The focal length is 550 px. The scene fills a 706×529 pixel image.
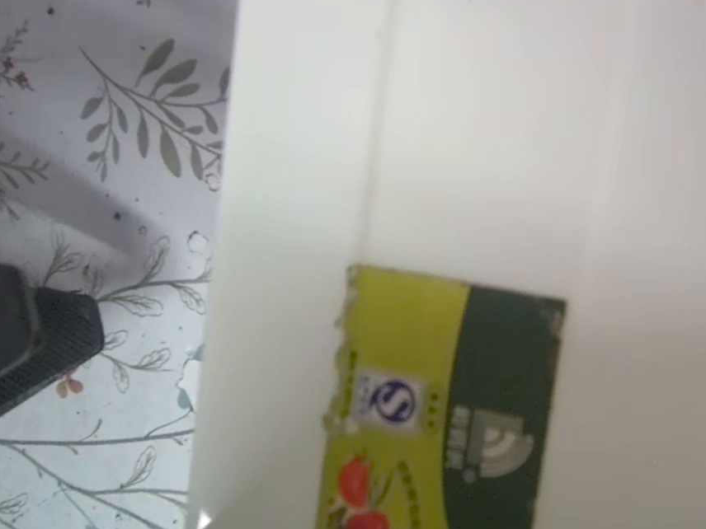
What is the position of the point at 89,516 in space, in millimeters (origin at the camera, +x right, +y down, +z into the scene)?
(-86, 80, 207)

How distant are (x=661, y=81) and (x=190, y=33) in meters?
0.158

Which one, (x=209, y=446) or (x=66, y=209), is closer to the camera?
(x=209, y=446)

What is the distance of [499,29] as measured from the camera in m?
0.070

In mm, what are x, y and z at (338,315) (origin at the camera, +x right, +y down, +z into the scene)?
(-1, 7, 82)

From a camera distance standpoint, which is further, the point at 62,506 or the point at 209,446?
the point at 62,506

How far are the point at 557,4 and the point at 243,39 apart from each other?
42 mm

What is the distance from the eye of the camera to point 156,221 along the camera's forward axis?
19.5 centimetres

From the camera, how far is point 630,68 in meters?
0.066

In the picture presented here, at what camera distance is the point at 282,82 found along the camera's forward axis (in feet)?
0.261

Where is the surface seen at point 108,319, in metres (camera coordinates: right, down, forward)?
(-0.077, 0.017, 0.202)

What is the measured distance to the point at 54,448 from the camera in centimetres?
21.1

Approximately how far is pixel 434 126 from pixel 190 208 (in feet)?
0.431

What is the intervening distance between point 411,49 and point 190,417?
15.2cm

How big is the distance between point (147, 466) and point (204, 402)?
0.128 meters

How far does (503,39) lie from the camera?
0.070 meters

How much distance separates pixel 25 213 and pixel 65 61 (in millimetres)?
49

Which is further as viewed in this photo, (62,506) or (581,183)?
(62,506)

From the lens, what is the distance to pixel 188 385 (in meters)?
0.194

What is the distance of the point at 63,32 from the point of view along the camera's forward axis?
204 mm

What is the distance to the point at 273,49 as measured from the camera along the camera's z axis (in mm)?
79
